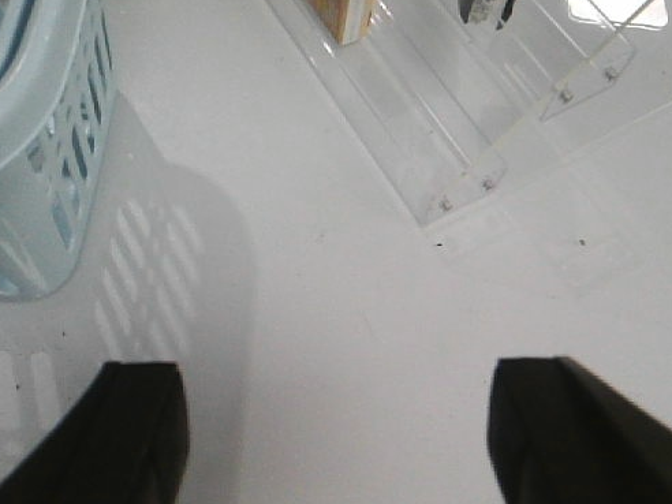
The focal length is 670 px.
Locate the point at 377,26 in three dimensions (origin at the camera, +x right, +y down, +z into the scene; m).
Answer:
(0.029, -0.158, 0.467)

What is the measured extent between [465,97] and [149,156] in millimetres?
209

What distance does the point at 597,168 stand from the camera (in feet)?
1.428

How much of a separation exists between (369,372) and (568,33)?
291 mm

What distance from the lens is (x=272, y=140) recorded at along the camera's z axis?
1.378ft

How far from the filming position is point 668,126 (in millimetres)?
455

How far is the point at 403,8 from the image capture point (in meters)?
0.476

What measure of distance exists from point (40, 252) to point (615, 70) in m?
0.300

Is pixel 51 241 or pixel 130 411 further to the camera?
pixel 51 241

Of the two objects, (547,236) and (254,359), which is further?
(547,236)

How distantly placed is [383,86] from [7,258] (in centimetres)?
25.8

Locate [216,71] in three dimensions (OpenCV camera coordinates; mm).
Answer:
(-79, -118, 438)

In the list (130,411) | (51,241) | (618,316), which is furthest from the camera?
(618,316)

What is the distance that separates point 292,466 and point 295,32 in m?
0.283

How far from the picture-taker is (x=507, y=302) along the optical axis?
39.0 centimetres

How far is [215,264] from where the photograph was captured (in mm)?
382

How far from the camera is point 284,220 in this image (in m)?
0.398

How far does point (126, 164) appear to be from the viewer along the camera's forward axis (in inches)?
15.84

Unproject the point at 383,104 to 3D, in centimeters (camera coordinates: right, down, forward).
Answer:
(3.1, -9.7, 44.0)

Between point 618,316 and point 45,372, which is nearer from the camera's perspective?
point 45,372

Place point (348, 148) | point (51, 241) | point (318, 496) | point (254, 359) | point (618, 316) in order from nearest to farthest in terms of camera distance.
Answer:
point (51, 241) < point (318, 496) < point (254, 359) < point (618, 316) < point (348, 148)

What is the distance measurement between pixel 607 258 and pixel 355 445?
18.9 centimetres

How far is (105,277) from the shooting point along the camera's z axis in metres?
0.372
